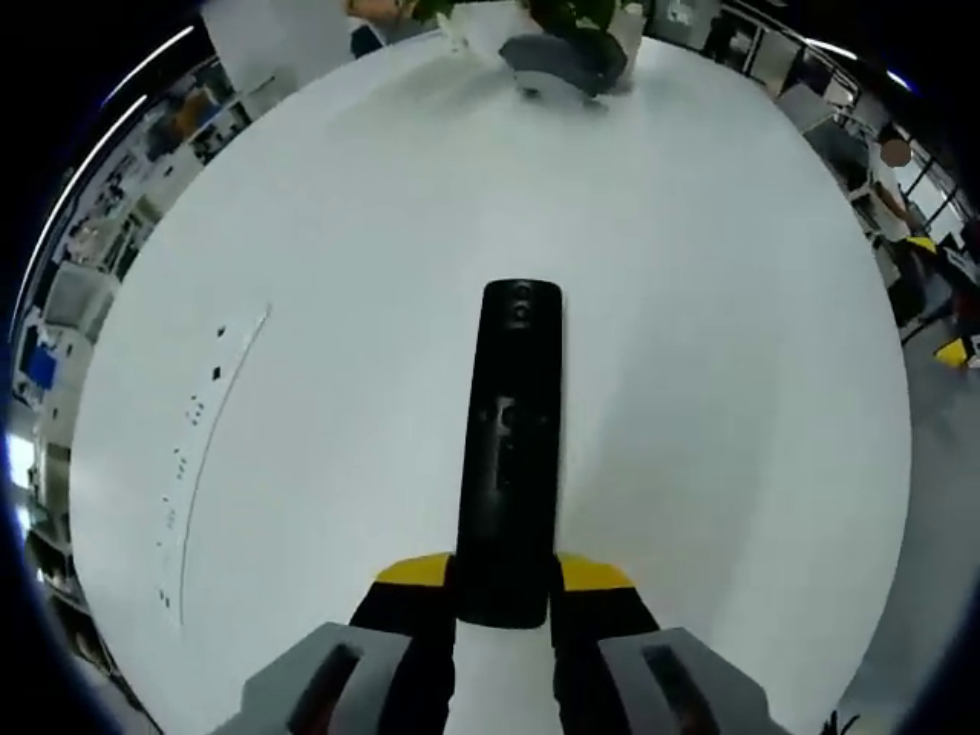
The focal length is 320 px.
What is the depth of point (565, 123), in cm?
22.3
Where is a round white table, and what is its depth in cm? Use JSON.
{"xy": [720, 337], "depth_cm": 15.8}
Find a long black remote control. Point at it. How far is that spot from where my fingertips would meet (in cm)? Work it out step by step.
Where the fingertips would meet: pixel (500, 517), depth ~ 12.4 cm
Long black remote control: pixel (513, 444), depth ~ 12.0 cm
Forward = object depth - fingertip depth = 12.0 - 12.4 = -0.4 cm
Right of the fingertips ~ 0.5 cm
Down from the fingertips ~ -3.1 cm
Total distance = sqrt(forward**2 + right**2 + down**2) = sqrt((-0.4)**2 + 0.5**2 + (-3.1)**2) = 3.2 cm
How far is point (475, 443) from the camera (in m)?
0.122
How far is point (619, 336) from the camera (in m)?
0.159
